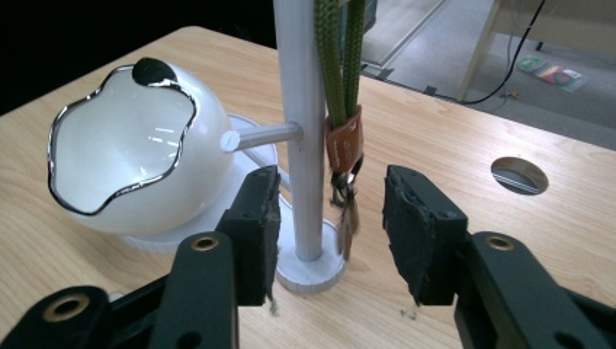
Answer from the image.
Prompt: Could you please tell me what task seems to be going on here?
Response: A gripper seems to be reaching towards a strap hanging from a stand, perhaps to grasp it.

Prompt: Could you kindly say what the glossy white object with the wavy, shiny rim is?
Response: It looks like a bowl.

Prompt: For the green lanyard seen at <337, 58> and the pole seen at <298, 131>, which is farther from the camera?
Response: The pole.

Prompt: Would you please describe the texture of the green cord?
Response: The green cord has a braided, woven texture.

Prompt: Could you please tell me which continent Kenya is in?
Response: Africa

